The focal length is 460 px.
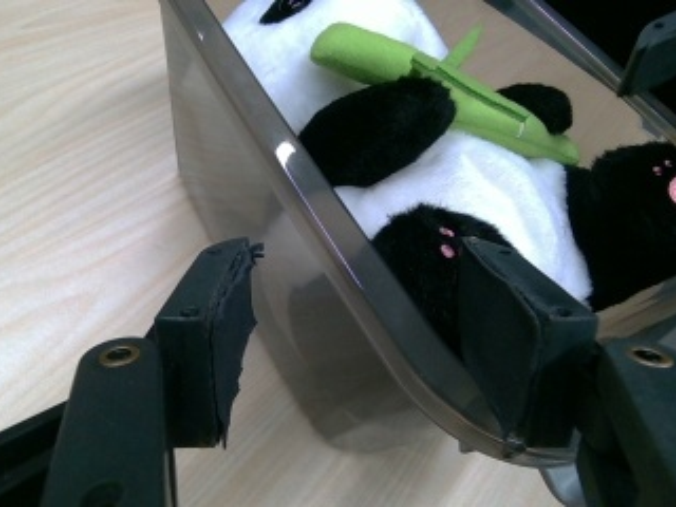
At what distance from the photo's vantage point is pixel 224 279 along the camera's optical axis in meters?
0.085

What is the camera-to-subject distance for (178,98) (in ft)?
0.675

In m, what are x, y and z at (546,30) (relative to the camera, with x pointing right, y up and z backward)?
(0.116, 0.125, -0.260)

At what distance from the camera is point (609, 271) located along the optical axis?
169mm

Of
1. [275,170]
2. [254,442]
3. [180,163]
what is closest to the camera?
[275,170]

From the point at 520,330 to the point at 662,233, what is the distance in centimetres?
11.8

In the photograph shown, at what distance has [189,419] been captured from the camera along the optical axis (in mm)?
72

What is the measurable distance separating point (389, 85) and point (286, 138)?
53 mm

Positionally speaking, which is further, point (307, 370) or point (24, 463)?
point (307, 370)

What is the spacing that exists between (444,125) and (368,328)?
0.088m

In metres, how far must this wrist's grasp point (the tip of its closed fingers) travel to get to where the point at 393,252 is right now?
0.030

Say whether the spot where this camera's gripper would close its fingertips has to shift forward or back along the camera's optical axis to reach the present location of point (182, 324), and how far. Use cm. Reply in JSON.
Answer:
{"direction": "back", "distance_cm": 4.4}

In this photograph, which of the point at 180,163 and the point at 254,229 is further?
the point at 180,163

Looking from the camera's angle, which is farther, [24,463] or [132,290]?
[132,290]

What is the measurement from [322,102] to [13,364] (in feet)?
0.546

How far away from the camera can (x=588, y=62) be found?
253 mm

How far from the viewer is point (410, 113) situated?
15.0 cm

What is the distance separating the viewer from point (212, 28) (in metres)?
0.148

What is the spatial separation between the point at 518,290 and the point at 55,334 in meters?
0.197

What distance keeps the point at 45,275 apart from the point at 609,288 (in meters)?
0.239

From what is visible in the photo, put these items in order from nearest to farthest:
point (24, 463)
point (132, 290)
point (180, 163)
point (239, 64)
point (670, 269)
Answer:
1. point (24, 463)
2. point (239, 64)
3. point (670, 269)
4. point (132, 290)
5. point (180, 163)

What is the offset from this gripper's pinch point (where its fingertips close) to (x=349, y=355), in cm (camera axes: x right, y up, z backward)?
(-0.1, -2.5, -3.3)

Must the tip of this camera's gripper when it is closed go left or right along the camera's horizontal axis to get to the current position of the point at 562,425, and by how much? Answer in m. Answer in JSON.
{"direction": "right", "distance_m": 0.032}

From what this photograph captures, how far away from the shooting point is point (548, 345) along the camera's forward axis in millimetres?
70

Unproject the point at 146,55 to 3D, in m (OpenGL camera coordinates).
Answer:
(-0.132, 0.136, -0.309)

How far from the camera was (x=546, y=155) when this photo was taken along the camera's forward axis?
18.4 centimetres

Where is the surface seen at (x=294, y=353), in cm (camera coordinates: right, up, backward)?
(-1.8, -4.2, -19.2)
